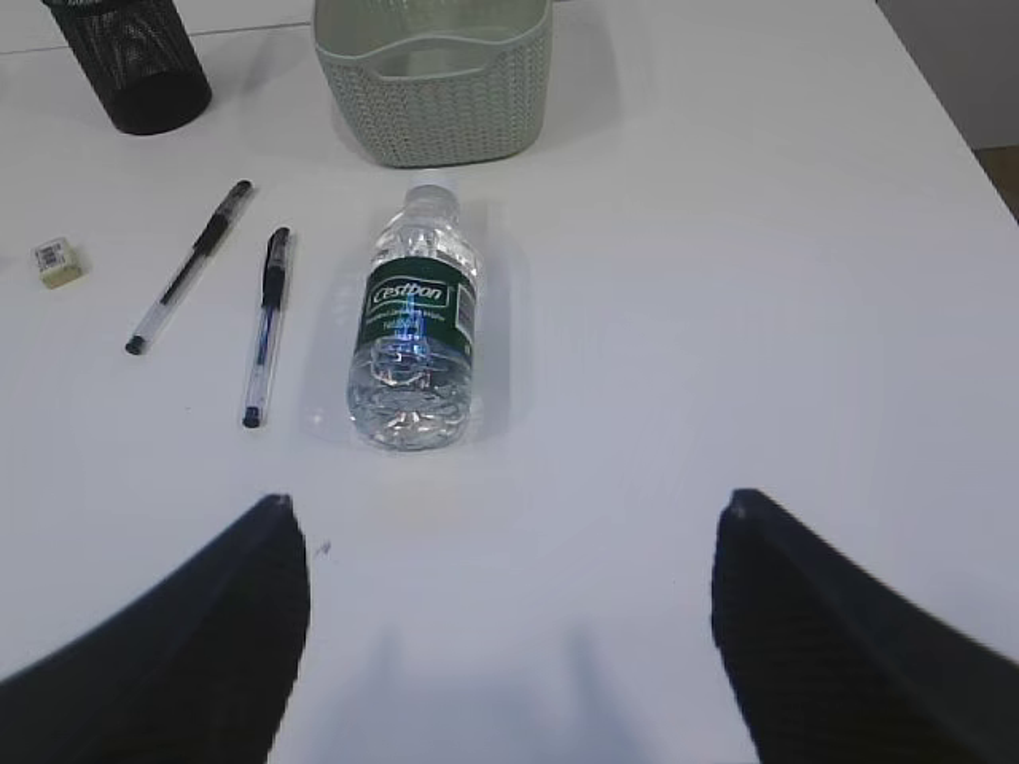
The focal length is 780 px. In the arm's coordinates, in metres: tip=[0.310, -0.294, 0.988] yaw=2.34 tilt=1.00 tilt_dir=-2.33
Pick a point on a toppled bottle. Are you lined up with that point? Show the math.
Toppled bottle: pixel (417, 327)
Spot straight below the gripper: (539, 726)
Error right in the image ≈ -0.050 m
Error up in the image ≈ 0.168 m
Image right, in the arm's axes = (cos(yaw), sin(yaw)) = (cos(2.34), sin(2.34)) = (-0.696, 0.718)
Image up, in the arm's axes = (-sin(yaw), cos(yaw)) = (-0.718, -0.696)
Move = error right × image right + error up × image up = -0.050 × (-0.696, 0.718) + 0.168 × (-0.718, -0.696) = (-0.086, -0.153) m
New position = tip + move = (0.310, -0.294) + (-0.086, -0.153) = (0.224, -0.447) m
Length of the move = √((-0.086)² + (-0.153)²) = 0.176 m
Lined up (within 0.02 m)? 0.176 ≥ 0.02, so no
